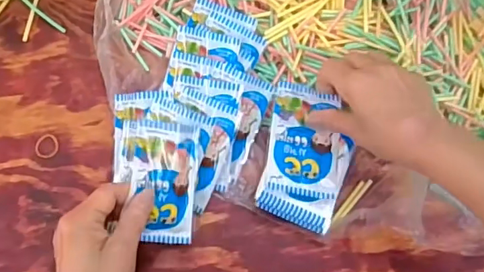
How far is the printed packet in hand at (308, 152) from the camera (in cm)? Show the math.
Edges: (320, 92), (295, 225)
Actual span ≈ 12.6 cm
Span in the image = √((320 − 295)² + (225 − 92)²) = 135 px
Focal length ≈ 490 px
Depth = focal length × actual span / span in the image = 490 × 12.6 / 135 = 45.7 cm
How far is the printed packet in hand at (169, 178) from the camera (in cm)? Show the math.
Edges: (156, 121), (156, 243)
Actual span ≈ 10.7 cm
Span in the image = 243 − 121 = 122 px
Depth = focal length × actual span / span in the image = 490 × 10.7 / 122 = 43.0 cm
